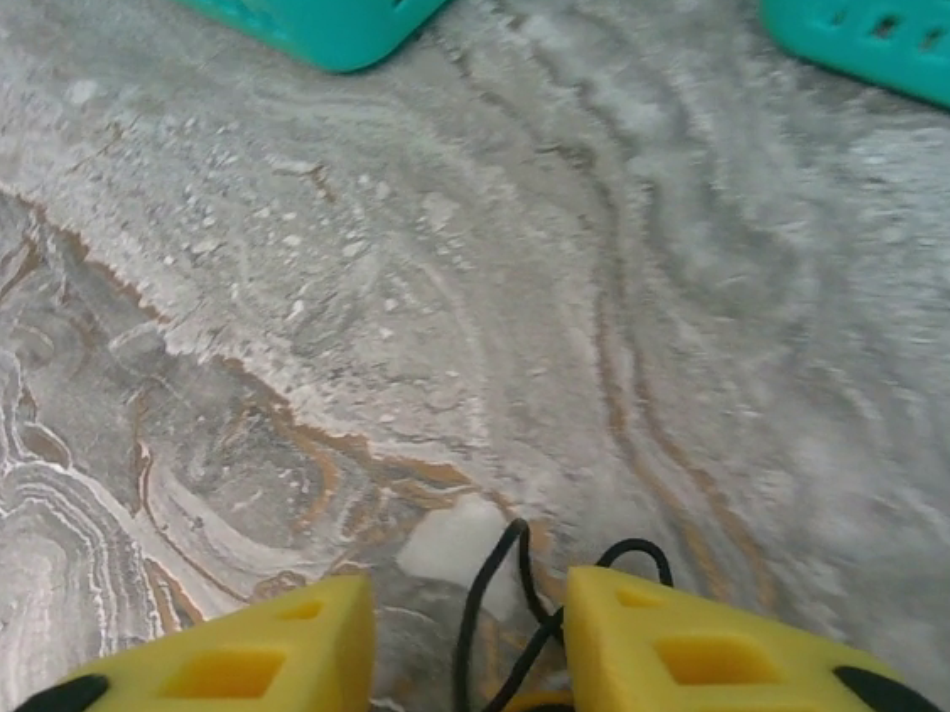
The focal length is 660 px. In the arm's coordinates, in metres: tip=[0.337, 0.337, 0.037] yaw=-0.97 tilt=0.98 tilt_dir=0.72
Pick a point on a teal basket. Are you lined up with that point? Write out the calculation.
Teal basket: pixel (903, 19)
Going straight down, the gripper lands at: (488, 621)
Error right in the image: about 0.086 m
Error up in the image: about 0.097 m
Image right, in the arm's axes = (cos(yaw), sin(yaw)) = (cos(-0.97), sin(-0.97)) = (0.565, -0.825)
Image up, in the arm's axes = (-sin(yaw), cos(yaw)) = (0.825, 0.565)
Move = error right * image right + error up * image up = 0.086 * (0.565, -0.825) + 0.097 * (0.825, 0.565) = (0.129, -0.016) m
Target = tip + move = (0.337, 0.337) + (0.129, -0.016) = (0.466, 0.321) m
Distance to move = sqrt(0.129^2 + (-0.016)^2) = 0.130 m
Lined up (within 0.02 m)? 0.130 >= 0.02, so no
